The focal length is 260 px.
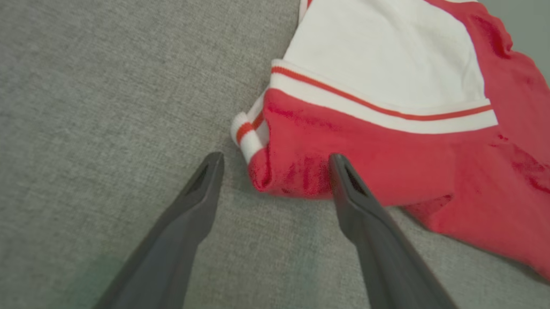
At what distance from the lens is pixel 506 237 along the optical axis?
157mm

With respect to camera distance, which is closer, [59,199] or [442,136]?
[59,199]

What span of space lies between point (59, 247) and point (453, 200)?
18.7cm

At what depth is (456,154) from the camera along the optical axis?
0.157 m

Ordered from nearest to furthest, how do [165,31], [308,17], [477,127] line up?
1. [165,31]
2. [308,17]
3. [477,127]

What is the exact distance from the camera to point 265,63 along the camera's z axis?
13.0 centimetres

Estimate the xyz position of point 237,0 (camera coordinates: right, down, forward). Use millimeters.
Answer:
(-20, -82, 134)

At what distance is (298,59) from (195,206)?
8.9 centimetres

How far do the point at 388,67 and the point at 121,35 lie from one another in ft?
0.455

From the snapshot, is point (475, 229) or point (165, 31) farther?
point (475, 229)

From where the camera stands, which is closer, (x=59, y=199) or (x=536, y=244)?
(x=59, y=199)

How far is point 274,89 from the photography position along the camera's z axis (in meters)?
0.110

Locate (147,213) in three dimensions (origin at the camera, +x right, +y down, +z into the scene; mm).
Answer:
(-46, 21, 93)

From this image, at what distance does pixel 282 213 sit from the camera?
11.3 cm

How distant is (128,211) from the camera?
9.0 centimetres

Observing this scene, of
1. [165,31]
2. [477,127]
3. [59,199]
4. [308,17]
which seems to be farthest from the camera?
[477,127]

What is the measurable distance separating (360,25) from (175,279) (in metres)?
0.161

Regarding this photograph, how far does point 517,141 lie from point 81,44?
0.280 meters

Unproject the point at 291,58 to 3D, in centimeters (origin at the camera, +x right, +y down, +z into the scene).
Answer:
(0.8, -4.7, 12.6)

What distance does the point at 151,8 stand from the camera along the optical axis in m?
0.113

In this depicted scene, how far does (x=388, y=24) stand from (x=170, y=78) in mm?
138

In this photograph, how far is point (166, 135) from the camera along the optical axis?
0.102 metres

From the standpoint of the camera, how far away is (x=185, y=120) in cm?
10.6
